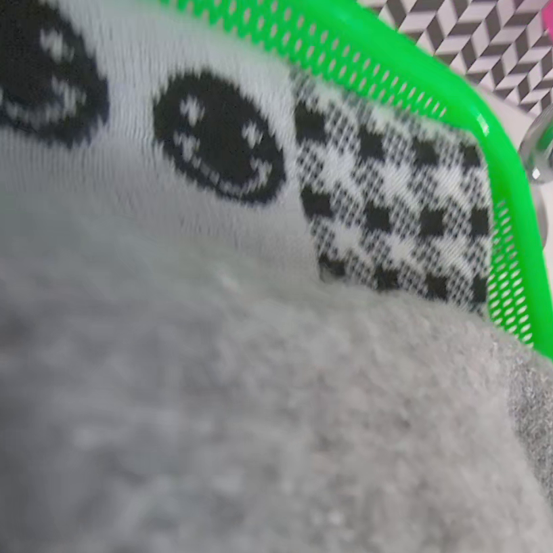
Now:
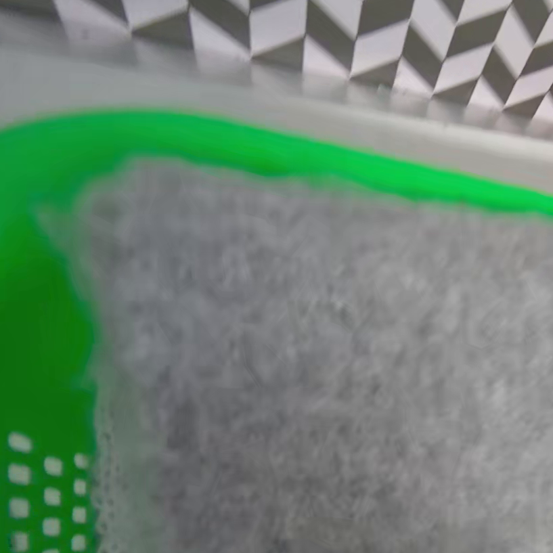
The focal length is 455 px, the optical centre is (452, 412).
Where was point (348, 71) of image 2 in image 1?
out of view
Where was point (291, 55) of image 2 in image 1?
out of view
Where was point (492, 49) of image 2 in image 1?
out of view
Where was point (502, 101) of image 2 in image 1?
out of view
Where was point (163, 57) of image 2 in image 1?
out of view
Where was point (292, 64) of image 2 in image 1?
out of view
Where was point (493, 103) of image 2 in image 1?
out of view
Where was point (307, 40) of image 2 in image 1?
out of view
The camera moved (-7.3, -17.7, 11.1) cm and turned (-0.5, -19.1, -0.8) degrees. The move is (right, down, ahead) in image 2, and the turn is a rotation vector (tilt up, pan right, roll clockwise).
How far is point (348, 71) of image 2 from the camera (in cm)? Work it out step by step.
Match in image 1: out of view, so can't triangulate
Depth ≈ 26.3 cm
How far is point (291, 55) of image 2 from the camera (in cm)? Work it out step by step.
Match in image 1: out of view, so can't triangulate
Depth ≈ 24.7 cm
